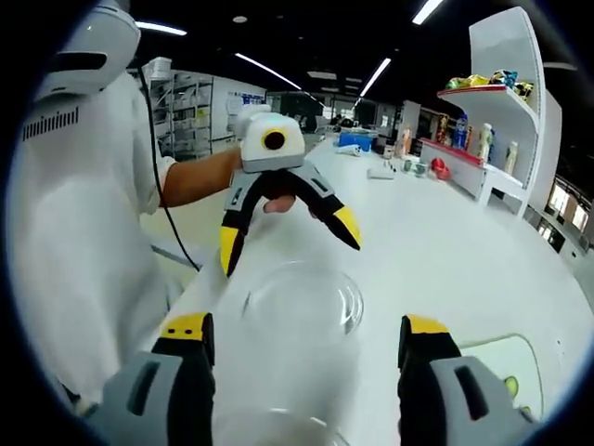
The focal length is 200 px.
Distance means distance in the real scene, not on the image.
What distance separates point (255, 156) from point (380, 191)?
381 millimetres

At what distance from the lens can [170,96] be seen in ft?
9.363

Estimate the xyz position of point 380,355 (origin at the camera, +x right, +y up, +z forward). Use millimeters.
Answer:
(63, -117, 137)

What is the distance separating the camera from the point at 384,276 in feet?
0.743

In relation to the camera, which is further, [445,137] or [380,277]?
[445,137]

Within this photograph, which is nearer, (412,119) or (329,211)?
(329,211)

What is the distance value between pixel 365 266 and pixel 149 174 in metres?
0.396

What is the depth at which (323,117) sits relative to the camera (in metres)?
5.551

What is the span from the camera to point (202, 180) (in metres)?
0.306

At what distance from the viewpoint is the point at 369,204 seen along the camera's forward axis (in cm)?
41.0

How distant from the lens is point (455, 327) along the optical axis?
0.152 meters

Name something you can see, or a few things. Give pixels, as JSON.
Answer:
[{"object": "glass lid", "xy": [302, 302]}, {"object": "cutting board", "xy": [506, 367]}]

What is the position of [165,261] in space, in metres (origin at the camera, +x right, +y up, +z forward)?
(-0.339, -0.089, 0.367)

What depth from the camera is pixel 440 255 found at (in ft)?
0.888

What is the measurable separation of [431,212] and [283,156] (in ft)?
1.282

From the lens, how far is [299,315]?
0.174 metres

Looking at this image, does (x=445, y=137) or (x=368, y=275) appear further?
(x=445, y=137)

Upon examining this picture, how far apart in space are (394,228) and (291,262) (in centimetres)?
20.5
